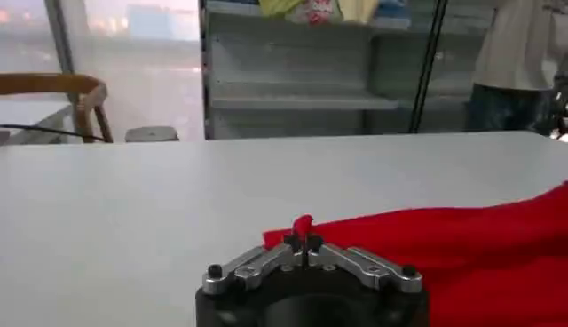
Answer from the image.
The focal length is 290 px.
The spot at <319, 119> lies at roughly 1701 mm from the camera.
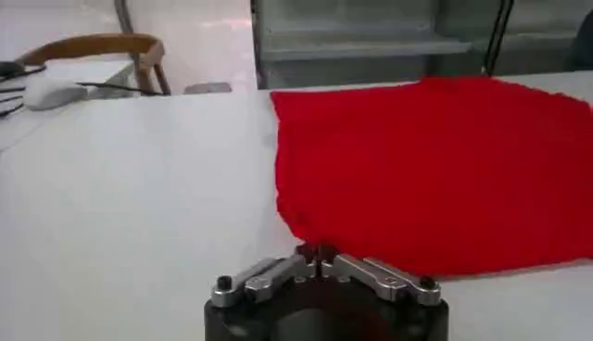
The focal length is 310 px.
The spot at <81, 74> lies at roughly 764 mm from the camera.
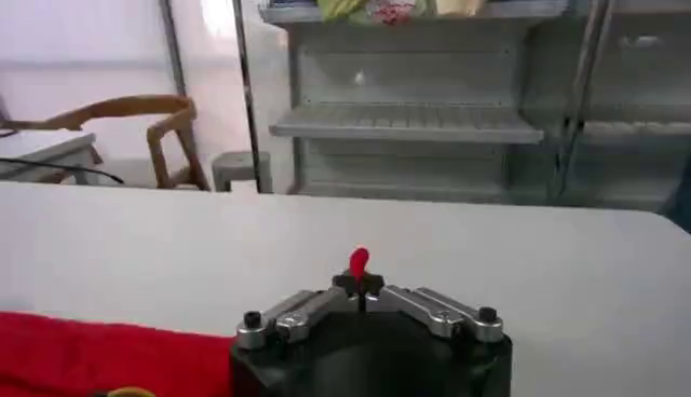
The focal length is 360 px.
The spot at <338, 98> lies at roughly 1519 mm from the camera.
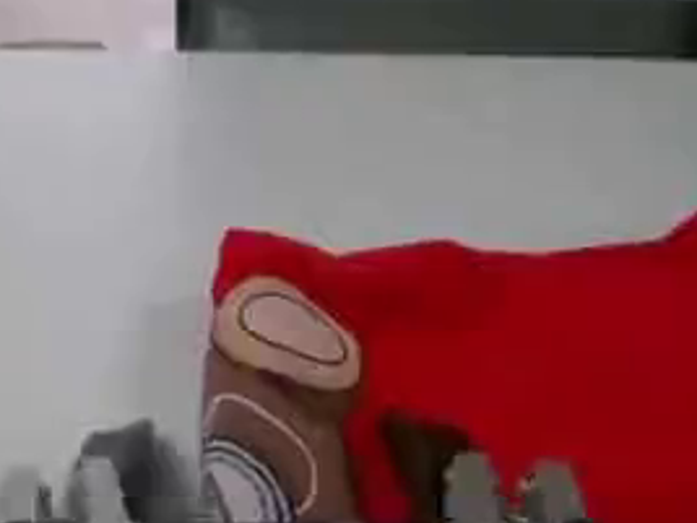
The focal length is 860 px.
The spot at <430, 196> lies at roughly 375 mm from the camera.
